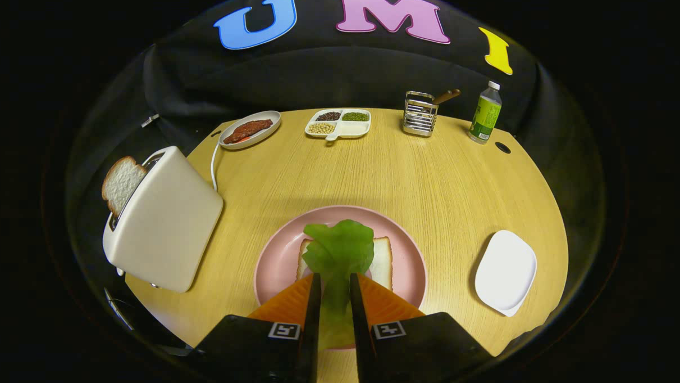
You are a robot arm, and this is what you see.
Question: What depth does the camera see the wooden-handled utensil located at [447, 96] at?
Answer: 27.1 centimetres

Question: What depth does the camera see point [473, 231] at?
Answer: 22.4 centimetres

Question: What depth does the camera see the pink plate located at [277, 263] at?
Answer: 20.1 centimetres

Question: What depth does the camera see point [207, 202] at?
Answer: 25.0 centimetres

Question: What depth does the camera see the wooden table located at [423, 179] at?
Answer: 30.9 centimetres

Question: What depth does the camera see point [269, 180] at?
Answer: 33.7 centimetres

